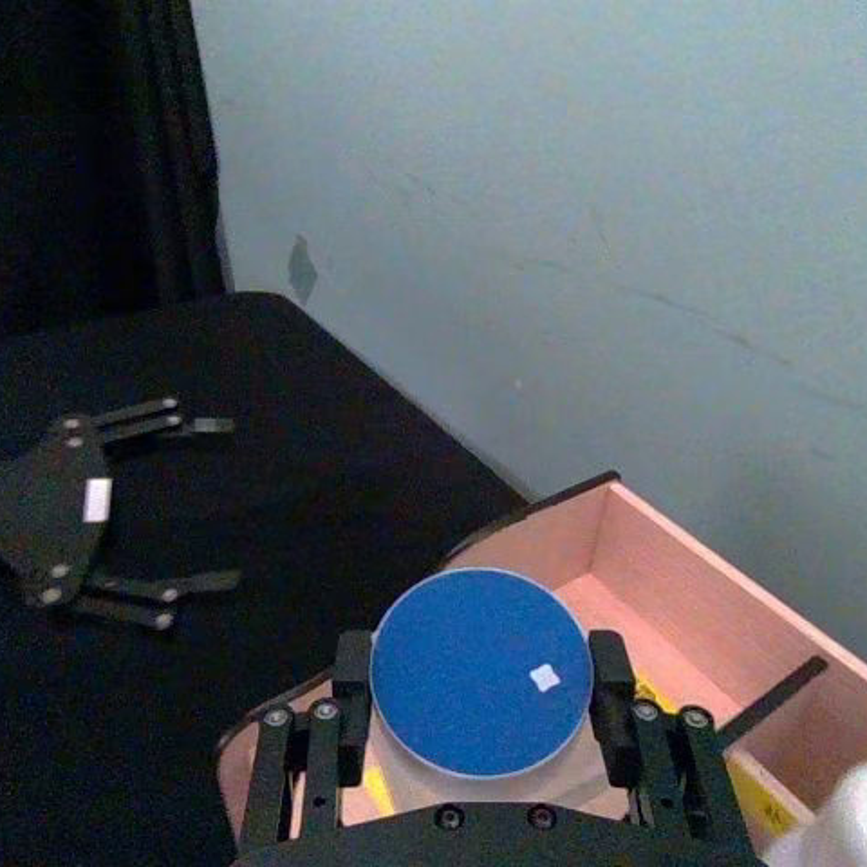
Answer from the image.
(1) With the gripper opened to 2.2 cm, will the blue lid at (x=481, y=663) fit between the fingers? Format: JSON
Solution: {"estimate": false}
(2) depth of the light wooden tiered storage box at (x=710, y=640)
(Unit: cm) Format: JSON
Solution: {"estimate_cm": 28.5}
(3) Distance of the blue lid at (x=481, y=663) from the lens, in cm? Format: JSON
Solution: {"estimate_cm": 15.1}
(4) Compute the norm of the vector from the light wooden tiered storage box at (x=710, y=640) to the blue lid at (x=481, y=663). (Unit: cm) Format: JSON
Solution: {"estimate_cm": 17.0}
